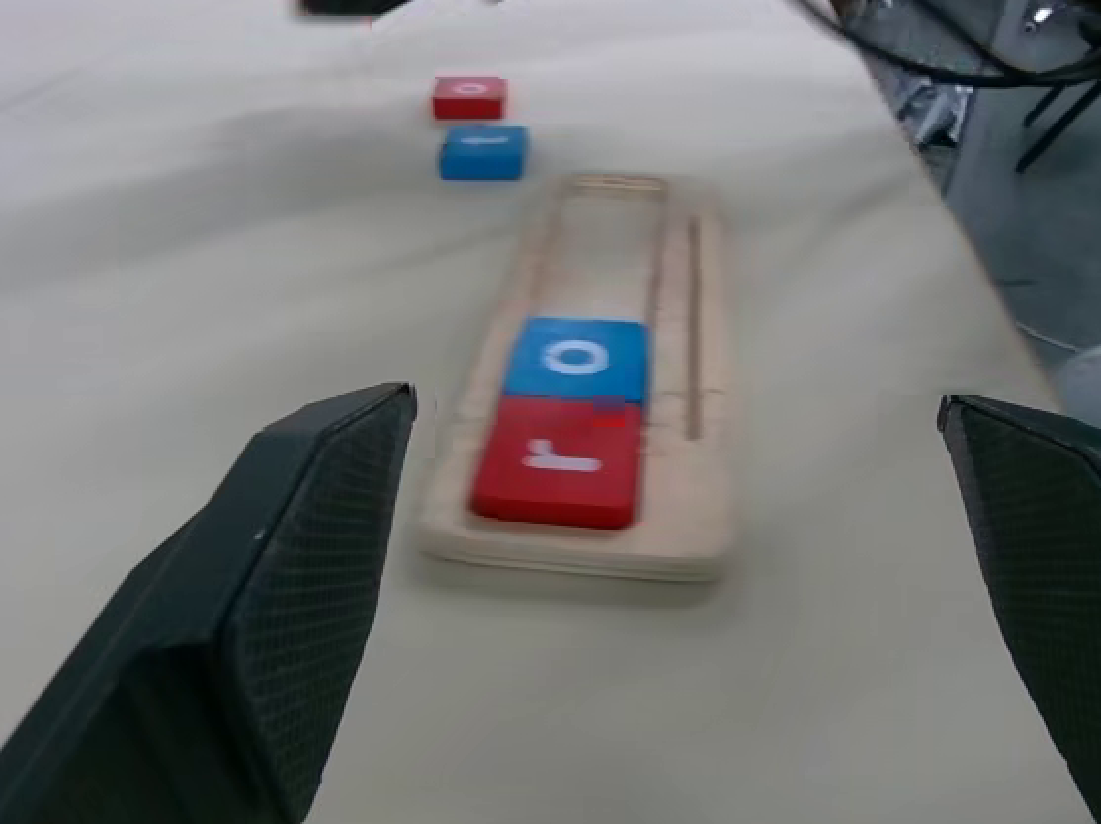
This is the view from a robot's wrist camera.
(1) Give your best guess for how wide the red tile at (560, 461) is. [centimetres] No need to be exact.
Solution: around 3 cm
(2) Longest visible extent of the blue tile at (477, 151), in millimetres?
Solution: around 29 mm
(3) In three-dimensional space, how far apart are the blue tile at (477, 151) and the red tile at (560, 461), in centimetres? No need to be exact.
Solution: around 16 cm
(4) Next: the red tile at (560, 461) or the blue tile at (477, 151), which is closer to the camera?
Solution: the red tile
